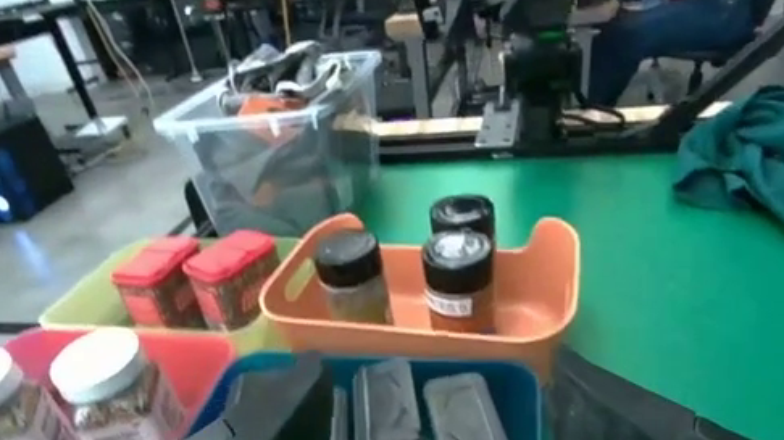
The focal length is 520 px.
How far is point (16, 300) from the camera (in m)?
2.369
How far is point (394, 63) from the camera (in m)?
3.294
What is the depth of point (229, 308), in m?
0.402
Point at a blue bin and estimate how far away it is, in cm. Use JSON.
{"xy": [510, 379], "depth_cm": 28.8}
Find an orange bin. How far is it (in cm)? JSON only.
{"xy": [536, 268], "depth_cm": 40.1}
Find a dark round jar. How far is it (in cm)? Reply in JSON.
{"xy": [457, 250], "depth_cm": 31.7}
